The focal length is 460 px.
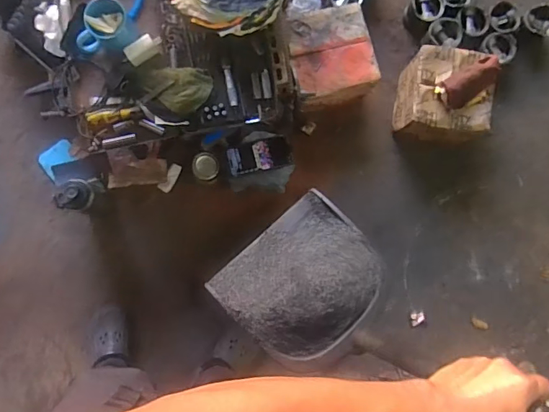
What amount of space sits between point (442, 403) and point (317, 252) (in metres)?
0.416

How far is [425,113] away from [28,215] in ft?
3.609

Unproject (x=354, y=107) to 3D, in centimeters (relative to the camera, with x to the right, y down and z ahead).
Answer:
(22.8, -28.4, 132.9)

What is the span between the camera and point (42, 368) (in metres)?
1.200

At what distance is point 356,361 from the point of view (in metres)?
1.188

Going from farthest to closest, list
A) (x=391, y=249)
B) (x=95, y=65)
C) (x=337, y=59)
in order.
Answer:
(x=391, y=249)
(x=337, y=59)
(x=95, y=65)

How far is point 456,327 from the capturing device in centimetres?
131.2

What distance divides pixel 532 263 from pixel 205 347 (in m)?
0.965

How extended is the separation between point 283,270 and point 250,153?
1.276 feet

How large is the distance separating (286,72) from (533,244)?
0.909m

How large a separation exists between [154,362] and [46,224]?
0.484 meters

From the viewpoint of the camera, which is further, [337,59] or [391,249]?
[391,249]

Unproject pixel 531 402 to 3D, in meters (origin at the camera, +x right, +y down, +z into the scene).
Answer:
(0.227, 0.174, 0.416)

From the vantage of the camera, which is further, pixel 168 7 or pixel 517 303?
pixel 517 303

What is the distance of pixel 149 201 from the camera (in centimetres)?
126.4

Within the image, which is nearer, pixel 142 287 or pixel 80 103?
pixel 80 103

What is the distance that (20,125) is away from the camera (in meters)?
1.274

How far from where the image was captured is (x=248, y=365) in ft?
3.862

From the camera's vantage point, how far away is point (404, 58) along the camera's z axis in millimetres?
1384

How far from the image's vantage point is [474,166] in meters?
1.395

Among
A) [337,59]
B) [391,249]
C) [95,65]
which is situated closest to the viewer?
[95,65]

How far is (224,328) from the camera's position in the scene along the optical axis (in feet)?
3.941

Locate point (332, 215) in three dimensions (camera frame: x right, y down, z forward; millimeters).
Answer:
(105, 17, 854)
